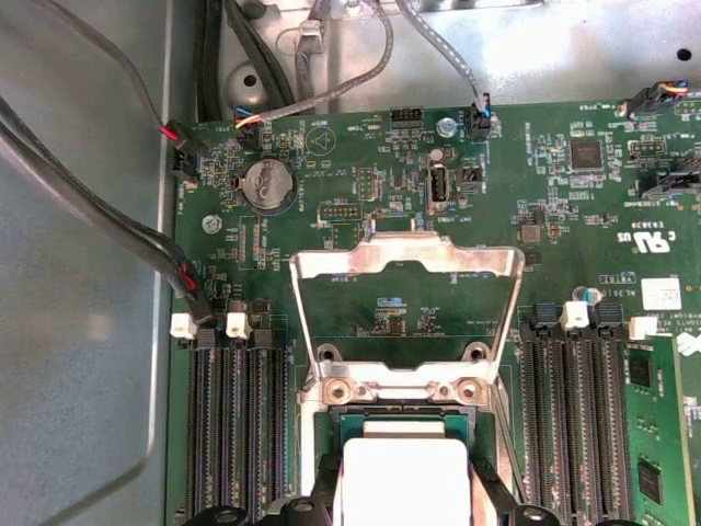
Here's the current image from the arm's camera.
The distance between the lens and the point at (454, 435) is 15.1 centimeters.
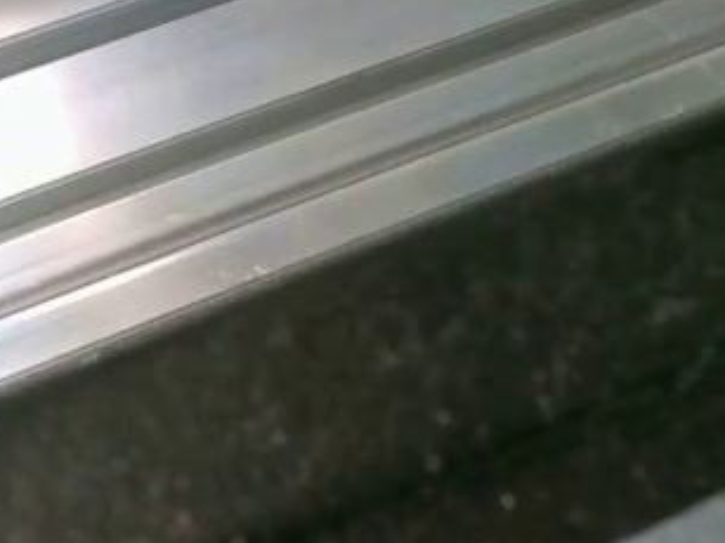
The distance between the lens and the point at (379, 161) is 22.6 centimeters.
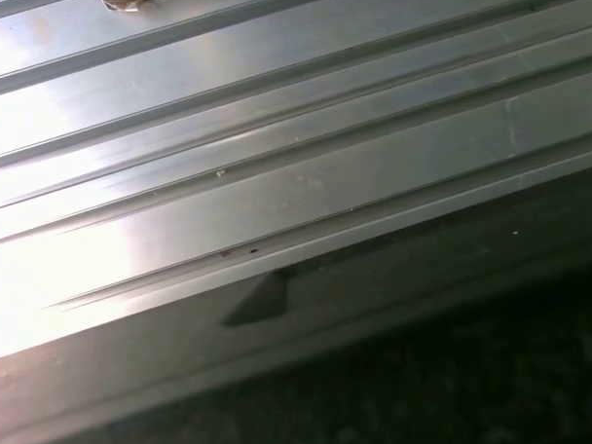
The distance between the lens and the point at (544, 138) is 20.2 centimeters.
